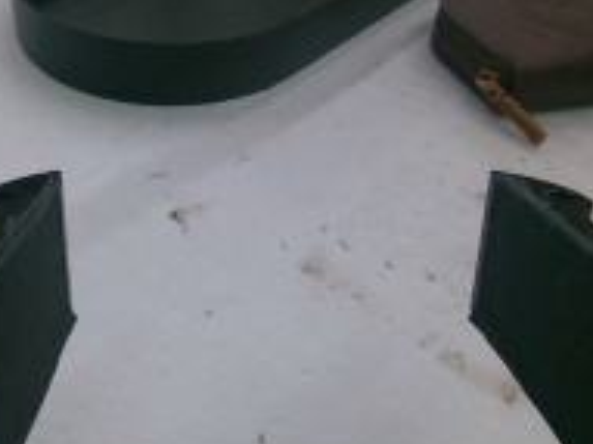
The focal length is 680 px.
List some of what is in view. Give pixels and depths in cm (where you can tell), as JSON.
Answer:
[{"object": "tray", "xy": [66, 4]}, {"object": "brown leather pouch", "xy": [579, 32], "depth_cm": 30.6}]

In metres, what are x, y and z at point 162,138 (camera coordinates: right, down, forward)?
(-0.054, -0.034, 0.265)

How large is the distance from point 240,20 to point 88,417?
22.2 centimetres

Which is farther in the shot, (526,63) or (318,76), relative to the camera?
(318,76)

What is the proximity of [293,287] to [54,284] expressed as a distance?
123 millimetres

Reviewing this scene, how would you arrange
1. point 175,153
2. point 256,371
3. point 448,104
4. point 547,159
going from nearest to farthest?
point 256,371, point 175,153, point 547,159, point 448,104

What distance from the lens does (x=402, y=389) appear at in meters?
0.198

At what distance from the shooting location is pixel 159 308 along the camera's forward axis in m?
0.207

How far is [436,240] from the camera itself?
24.2 centimetres

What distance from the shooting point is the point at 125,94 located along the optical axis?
27.6 cm

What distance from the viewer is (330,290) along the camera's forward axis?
221 mm

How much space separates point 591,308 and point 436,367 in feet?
0.406

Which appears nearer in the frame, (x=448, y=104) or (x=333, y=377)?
(x=333, y=377)

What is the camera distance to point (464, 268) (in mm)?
235

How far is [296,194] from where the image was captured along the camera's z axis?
25.2cm

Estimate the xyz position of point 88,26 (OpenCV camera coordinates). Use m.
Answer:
(-0.102, -0.096, 0.318)

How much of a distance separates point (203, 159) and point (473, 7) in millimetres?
147

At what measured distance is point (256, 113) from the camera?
0.932ft
